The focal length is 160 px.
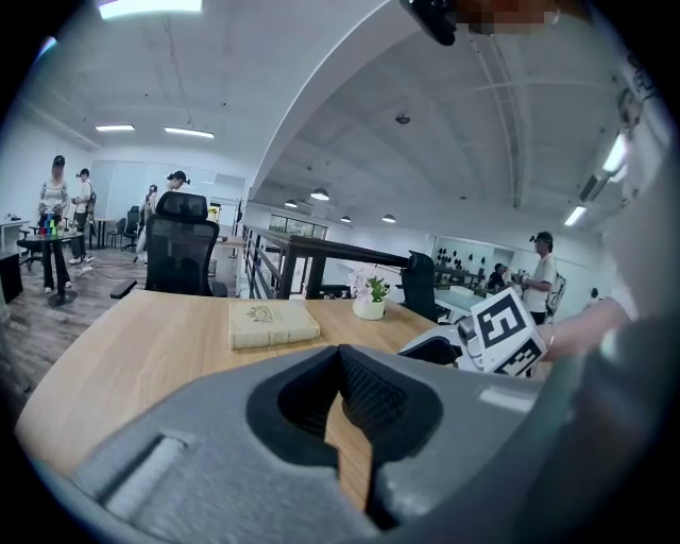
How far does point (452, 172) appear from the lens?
11.446 feet

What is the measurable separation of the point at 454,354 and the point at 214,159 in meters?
5.474

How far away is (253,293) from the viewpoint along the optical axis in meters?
1.689

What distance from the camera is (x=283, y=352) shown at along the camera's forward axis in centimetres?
34.0

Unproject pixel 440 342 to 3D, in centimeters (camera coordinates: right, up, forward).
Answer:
(15.2, -11.4, 20.5)

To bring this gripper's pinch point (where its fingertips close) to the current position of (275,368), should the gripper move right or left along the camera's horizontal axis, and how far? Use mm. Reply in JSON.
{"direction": "left", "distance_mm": 39}

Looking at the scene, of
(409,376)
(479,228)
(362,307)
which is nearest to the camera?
(409,376)

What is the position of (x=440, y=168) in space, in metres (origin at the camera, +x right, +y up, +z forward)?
(2.725, 2.683, 3.497)

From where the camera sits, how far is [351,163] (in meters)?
4.259

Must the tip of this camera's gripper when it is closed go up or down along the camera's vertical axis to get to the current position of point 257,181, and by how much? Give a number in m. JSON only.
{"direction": "up", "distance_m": 2.217}

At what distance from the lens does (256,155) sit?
3642 mm

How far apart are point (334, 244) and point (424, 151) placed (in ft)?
13.213

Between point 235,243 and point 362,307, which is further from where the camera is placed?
point 235,243

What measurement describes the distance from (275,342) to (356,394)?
13.13 inches

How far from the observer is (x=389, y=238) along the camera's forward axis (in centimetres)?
661.4

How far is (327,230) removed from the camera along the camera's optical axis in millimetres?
7373

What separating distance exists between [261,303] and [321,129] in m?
4.124

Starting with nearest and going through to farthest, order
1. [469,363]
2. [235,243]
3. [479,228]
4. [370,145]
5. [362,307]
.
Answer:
[469,363]
[362,307]
[235,243]
[370,145]
[479,228]

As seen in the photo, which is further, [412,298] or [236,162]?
[236,162]

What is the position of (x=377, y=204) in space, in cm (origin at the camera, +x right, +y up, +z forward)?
(159.8, 263.7, 633.2)

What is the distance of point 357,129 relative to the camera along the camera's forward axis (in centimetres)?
283.9

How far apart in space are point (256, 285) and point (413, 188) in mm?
5762

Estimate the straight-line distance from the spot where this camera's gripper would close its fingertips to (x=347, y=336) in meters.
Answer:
0.393

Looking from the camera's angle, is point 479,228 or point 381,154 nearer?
point 381,154

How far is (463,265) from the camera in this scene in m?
5.317

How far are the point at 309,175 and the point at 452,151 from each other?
177.06 inches

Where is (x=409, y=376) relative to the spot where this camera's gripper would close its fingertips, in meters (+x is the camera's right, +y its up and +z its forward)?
(0.024, 0.004, -0.050)
